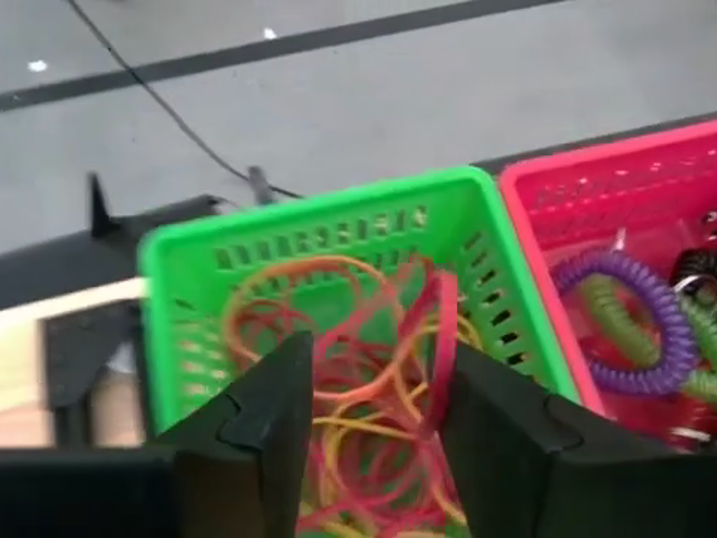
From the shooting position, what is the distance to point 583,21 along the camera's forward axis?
1.579m

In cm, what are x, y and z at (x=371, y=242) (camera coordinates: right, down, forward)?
(0.4, -0.9, 17.7)

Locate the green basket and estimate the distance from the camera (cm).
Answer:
(184, 301), 15.9 cm

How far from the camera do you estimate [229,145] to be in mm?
1374

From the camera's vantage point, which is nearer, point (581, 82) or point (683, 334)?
point (683, 334)

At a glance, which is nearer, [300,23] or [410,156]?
[410,156]

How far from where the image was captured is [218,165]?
1352 mm

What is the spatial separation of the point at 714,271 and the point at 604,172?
0.220ft

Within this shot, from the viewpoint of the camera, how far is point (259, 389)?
75mm

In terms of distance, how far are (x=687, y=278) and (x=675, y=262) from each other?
0.012 m

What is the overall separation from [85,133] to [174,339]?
4.923 ft

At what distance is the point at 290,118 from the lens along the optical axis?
1414 mm

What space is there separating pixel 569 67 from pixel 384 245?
159.1 centimetres

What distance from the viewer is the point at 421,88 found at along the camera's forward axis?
146.5 centimetres

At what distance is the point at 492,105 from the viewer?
1.452 metres

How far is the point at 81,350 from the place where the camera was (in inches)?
11.66

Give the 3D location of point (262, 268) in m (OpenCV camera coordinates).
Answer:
(-0.035, 0.000, 0.172)
